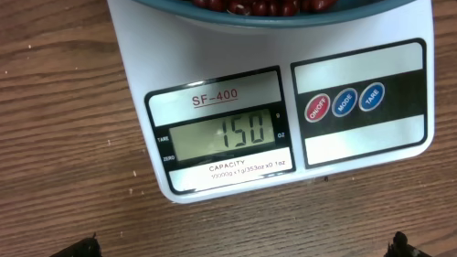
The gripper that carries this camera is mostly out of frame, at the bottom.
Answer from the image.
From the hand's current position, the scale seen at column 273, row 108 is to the right.
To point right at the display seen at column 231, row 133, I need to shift 0.9 cm to the left and 1.3 cm up.
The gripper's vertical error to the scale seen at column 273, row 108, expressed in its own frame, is 2.5 cm up.
